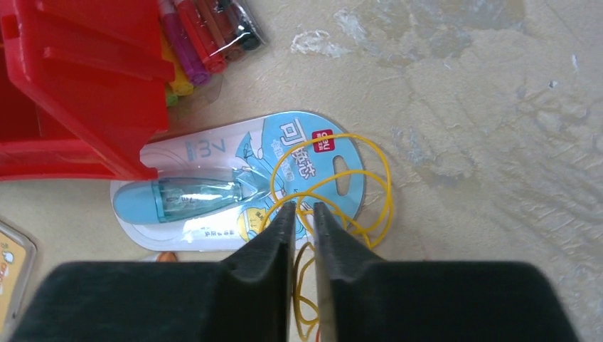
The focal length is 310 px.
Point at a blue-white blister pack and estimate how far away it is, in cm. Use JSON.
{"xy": [218, 160], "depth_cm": 18.9}
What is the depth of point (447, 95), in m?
0.159
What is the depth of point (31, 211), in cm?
23.0
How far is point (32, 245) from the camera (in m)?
0.230
